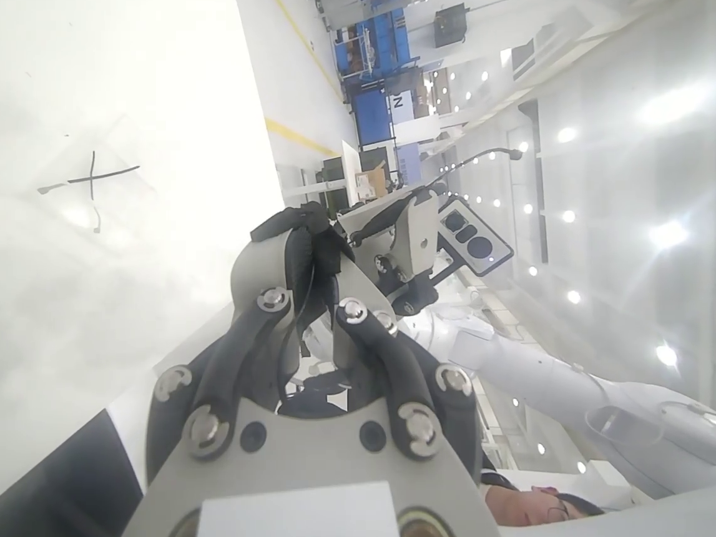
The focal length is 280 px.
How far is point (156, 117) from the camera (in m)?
0.340
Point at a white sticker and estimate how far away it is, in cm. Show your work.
Location: (339, 527)
Opposite edges: (199, 526), (397, 526)
Size in pixels = 397 - 199 = 198 px
Real size ≈ 3.3 cm
Distance = focal length * real size / size in pixels = 280 * 3.3 / 198 = 4.7 cm
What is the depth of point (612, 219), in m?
3.958
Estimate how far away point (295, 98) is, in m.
3.037
